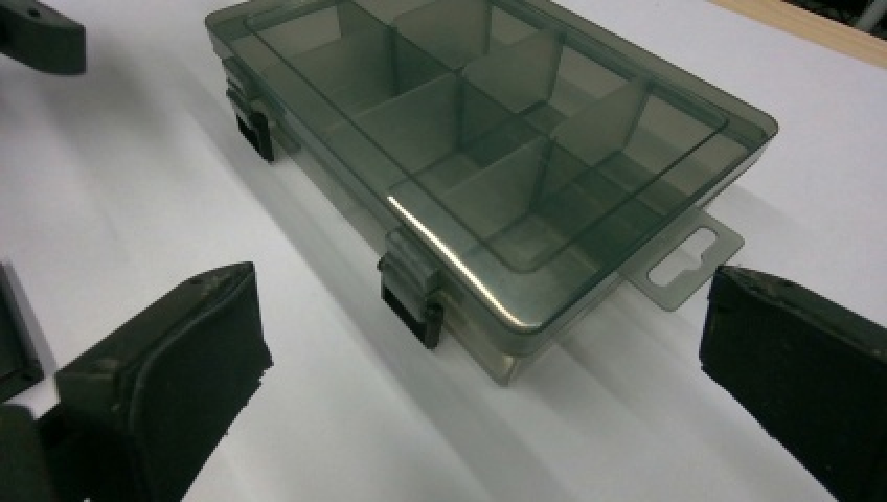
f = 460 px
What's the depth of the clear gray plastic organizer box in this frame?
0.155 m.
